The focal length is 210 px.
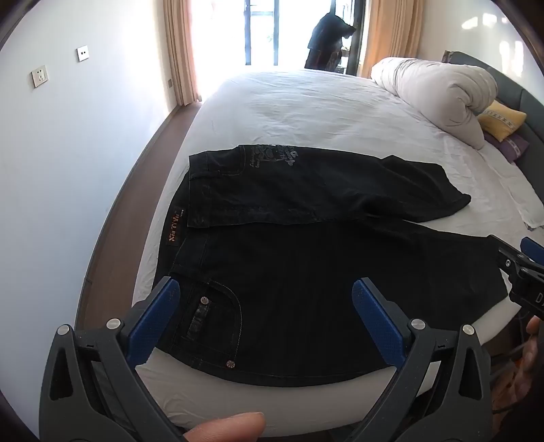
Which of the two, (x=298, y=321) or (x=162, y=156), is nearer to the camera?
(x=298, y=321)

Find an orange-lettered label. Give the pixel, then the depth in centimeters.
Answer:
(174, 227), 28.7 centimeters

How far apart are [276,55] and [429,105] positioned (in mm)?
2055

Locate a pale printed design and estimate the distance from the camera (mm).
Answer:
(268,155), 413 mm

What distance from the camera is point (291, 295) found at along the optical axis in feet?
0.806

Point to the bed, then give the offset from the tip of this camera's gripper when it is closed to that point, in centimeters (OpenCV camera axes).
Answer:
[306, 112], offset (12.7, -39.8, 50.2)

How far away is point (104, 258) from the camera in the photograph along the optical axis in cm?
95.4

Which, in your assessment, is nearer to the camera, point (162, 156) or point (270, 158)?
point (270, 158)

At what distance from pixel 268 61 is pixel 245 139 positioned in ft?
8.030

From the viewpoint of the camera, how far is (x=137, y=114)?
1197 mm

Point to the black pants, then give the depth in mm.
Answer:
(306, 272), 264 mm

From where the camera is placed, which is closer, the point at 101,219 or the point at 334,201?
the point at 334,201

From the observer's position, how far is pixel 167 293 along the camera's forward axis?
0.093 m

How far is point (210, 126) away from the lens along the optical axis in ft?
1.721

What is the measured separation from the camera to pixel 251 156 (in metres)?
0.401

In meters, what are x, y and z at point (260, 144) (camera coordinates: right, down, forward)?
(-0.016, -0.162, 0.425)

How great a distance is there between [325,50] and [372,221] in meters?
2.156

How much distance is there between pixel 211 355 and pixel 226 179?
0.885 feet

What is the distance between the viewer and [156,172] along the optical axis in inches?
54.84

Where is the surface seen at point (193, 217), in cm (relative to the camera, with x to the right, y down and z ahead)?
(-11.1, -0.7, 30.2)

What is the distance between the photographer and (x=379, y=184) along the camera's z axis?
1.315ft
